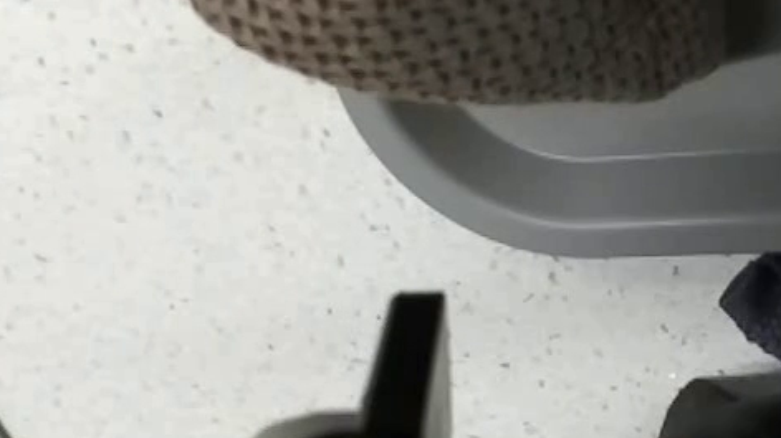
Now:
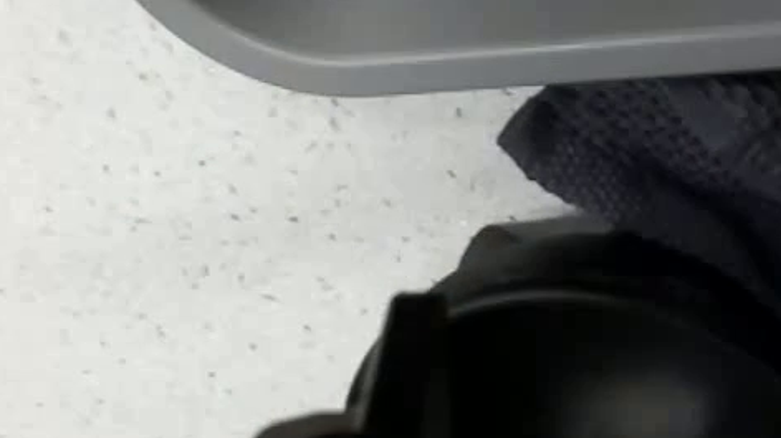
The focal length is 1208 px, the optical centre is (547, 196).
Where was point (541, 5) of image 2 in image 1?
[770, 176]
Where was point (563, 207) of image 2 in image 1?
[776, 365]
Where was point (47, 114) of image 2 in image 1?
[279, 260]
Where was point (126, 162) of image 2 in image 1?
[348, 306]
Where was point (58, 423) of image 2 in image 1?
out of view
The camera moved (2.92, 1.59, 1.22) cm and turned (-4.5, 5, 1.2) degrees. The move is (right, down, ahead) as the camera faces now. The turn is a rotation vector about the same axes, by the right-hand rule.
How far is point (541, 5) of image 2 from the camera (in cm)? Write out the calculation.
In image 1: (770, 176)
Lens distortion: small
With the camera's turn undone = (770, 176) rotated by (4.5, -5, -1.2) degrees = (662, 78)
Parallax in x = 662 − 541 = 121 px
Pixels from centre = 662 − 547 = 115 px
Depth = (focal length × move right − pixels from centre × move ahead) / parallax = (1208 × 2.92 − 115 × 1.22) / 121 = (3527.36 − 140.3) / 121 = 3387.06 / 121 = 28.0 cm
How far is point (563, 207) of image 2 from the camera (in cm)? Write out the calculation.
In image 1: (776, 365)
Lens distortion: small
With the camera's turn undone = (776, 365) rotated by (4.5, -5, -1.2) degrees = (669, 264)
Parallax in x = 669 − 563 = 106 px
Pixels from centre = 669 − 547 = 122 px
Depth = (focal length × move right − pixels from centre × move ahead) / parallax = (1208 × 2.92 − 122 × 1.22) / 106 = (3527.36 − 148.84) / 106 = 3378.52 / 106 = 31.9 cm
